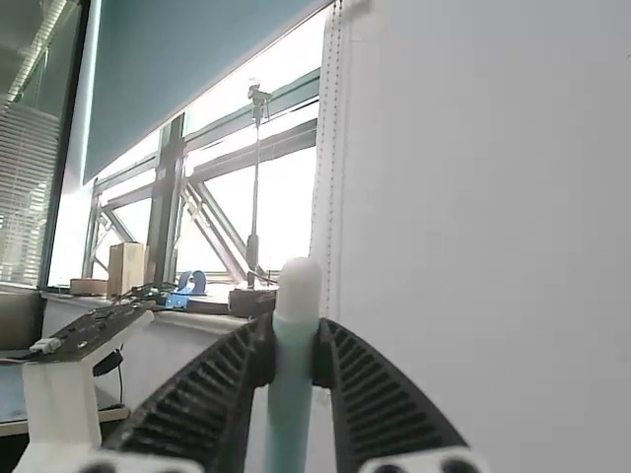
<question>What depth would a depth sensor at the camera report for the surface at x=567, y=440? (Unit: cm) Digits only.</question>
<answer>44.0</answer>
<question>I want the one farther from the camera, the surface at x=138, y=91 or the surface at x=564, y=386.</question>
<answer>surface at x=138, y=91</answer>
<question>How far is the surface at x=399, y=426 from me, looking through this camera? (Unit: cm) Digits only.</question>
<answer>8.6</answer>
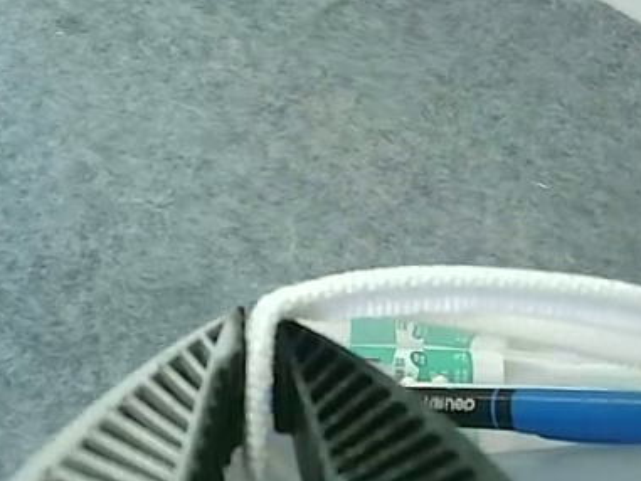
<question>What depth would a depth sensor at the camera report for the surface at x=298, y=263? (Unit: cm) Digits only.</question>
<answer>32.2</answer>
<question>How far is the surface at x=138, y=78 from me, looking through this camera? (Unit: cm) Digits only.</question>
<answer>36.1</answer>
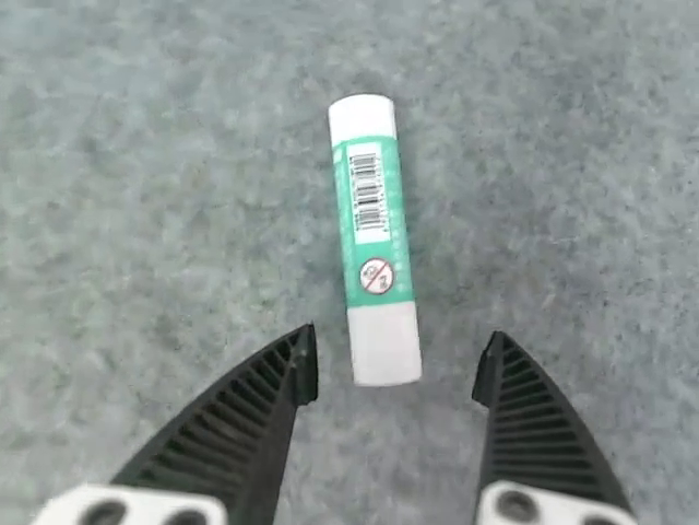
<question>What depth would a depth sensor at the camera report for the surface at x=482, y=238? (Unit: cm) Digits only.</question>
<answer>16.2</answer>
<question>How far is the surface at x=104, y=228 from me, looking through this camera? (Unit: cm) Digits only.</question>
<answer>15.0</answer>
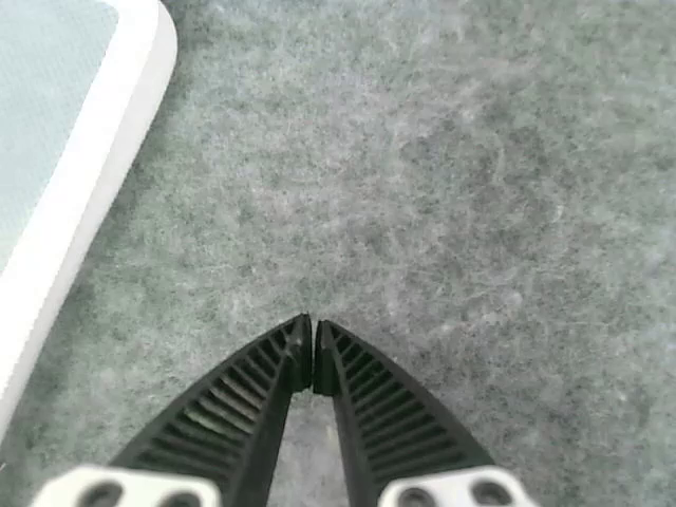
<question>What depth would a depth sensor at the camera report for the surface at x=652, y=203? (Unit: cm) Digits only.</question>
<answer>13.1</answer>
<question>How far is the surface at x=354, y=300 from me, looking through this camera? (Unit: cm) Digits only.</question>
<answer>13.7</answer>
